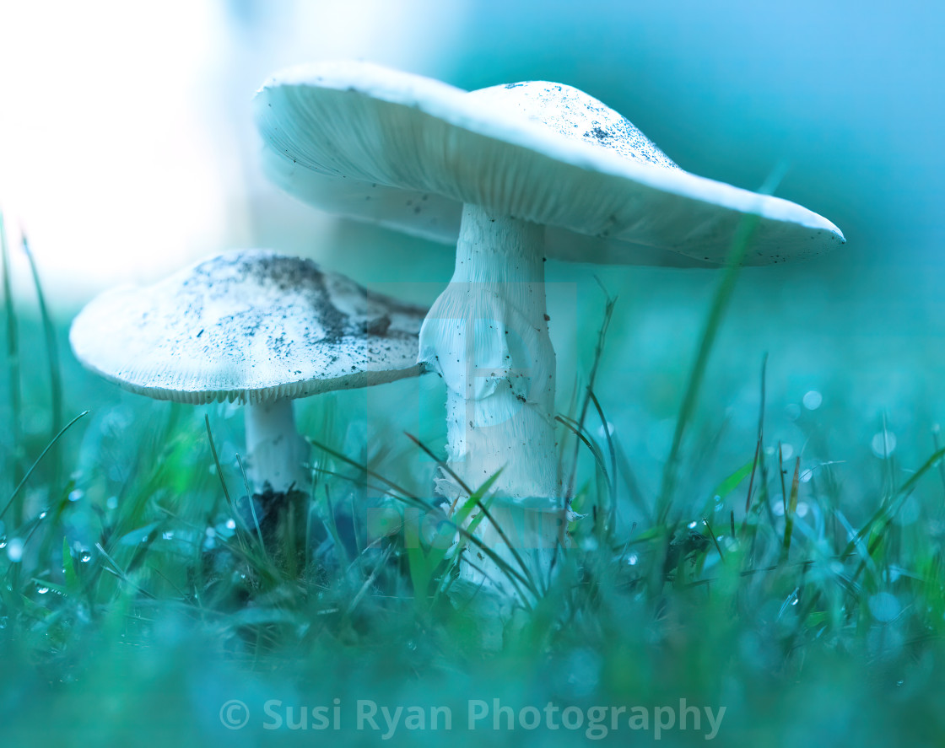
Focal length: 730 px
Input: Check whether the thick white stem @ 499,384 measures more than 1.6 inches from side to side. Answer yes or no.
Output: no
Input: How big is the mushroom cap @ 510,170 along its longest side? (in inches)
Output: around 3.6 inches
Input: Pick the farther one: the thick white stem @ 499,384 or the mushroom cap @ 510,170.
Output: the thick white stem
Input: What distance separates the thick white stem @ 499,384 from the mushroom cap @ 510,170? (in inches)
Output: around 1.7 inches
